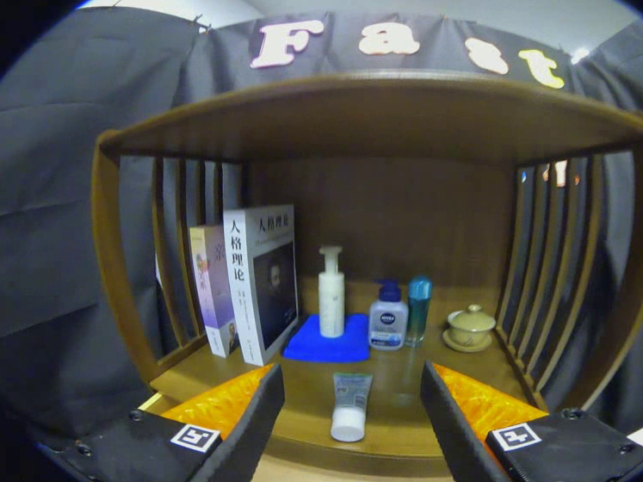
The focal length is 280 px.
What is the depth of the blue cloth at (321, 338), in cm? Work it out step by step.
Real span: about 12.4 cm
Edge pixels: (291, 338), (367, 338)
Apparent span = 367 - 291 = 76 px
Depth = focal length * real span / apparent span = 280 * 12.4 / 76 = 45.7 cm
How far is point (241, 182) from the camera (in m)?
0.51
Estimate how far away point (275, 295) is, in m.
0.42
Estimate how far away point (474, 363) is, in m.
0.39
